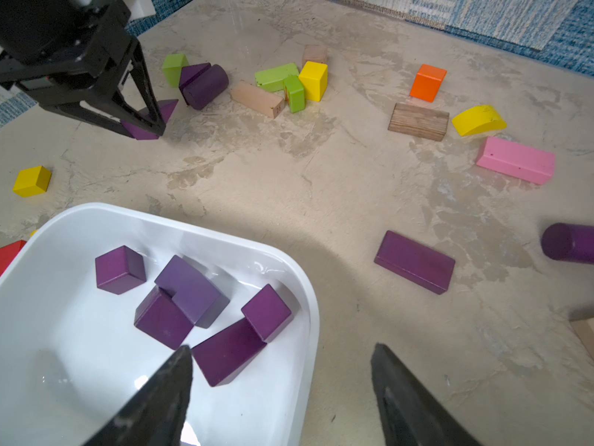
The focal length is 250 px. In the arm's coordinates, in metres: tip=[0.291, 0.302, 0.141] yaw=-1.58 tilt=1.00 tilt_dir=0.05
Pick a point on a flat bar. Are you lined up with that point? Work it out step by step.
Flat bar: at (414, 261)
Going straight down, the gripper lands at: (299, 373)
Offset right in the image ≈ 0.103 m
Offset up in the image ≈ 0.080 m
Image right, in the arm's axes = (cos(yaw), sin(yaw)) = (cos(-1.58), sin(-1.58)) = (-0.009, -1.000)
Image up, in the arm's axes = (-sin(yaw), cos(yaw)) = (1.000, -0.009)
Move = offset right · image right + offset up · image up = 0.103 · (-0.009, -1.000) + 0.080 · (1.000, -0.009) = (0.079, -0.104) m
New position = tip + move = (0.291, 0.302) + (0.079, -0.104) = (0.370, 0.198) m
Distance to move = √(0.079² + (-0.104)²) = 0.131 m
Lined up (within 0.02 m)? 0.131 ≥ 0.02, so no
